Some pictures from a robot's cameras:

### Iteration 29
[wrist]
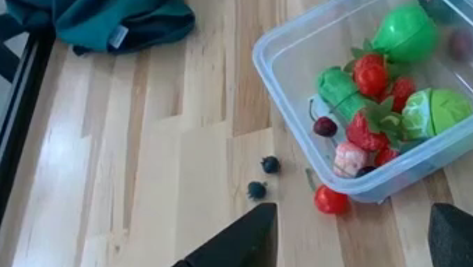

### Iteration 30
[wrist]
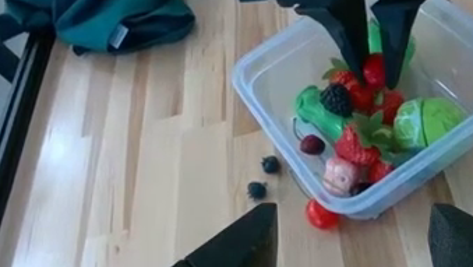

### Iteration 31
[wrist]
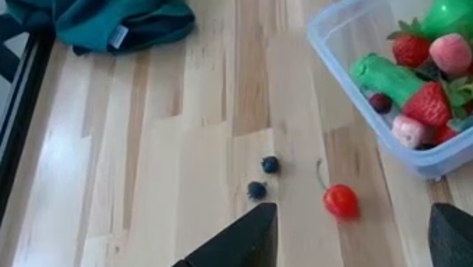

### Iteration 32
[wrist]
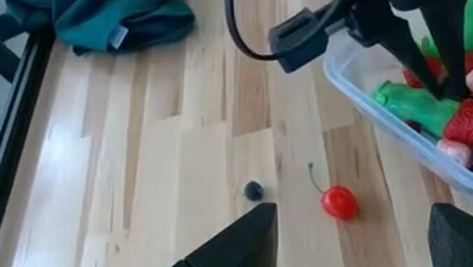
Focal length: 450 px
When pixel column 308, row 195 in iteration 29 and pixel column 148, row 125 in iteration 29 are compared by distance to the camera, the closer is pixel column 308, row 195 in iteration 29.
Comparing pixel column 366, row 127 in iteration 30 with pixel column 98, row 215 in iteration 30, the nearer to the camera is pixel column 366, row 127 in iteration 30.
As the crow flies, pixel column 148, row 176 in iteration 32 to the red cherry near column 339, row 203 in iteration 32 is 7.4 in.
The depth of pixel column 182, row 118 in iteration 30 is 17.9 in.
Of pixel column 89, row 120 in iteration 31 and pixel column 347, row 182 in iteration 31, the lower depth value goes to pixel column 347, row 182 in iteration 31.
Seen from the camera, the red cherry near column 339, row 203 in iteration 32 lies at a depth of 12.7 in.
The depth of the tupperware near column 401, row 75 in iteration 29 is 14.2 in.
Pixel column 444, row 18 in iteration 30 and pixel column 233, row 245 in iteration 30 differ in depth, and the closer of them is pixel column 233, row 245 in iteration 30.
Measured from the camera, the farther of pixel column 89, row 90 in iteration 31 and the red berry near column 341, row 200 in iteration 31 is pixel column 89, row 90 in iteration 31.
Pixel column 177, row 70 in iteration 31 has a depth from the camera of 19.5 in.
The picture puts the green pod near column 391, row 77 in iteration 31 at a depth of 13.2 in.
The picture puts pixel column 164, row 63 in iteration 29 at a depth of 20.1 in.
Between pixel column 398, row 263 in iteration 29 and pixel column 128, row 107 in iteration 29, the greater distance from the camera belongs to pixel column 128, row 107 in iteration 29.
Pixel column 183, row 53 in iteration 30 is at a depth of 19.9 in.
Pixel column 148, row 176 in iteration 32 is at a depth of 16.9 in.
